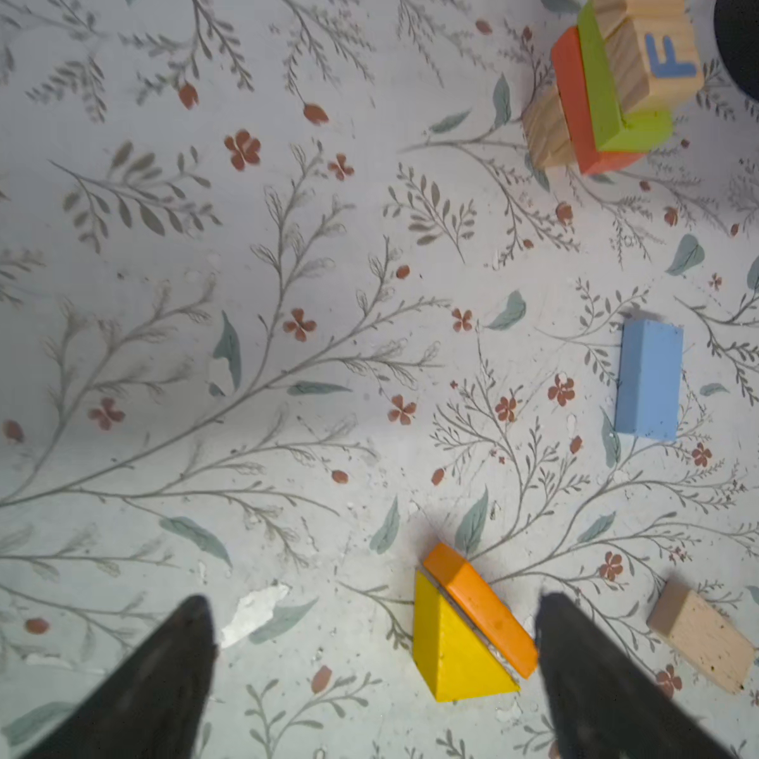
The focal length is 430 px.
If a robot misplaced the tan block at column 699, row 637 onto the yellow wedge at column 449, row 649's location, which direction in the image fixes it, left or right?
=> Right
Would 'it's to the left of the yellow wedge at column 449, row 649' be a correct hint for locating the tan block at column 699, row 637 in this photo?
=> No
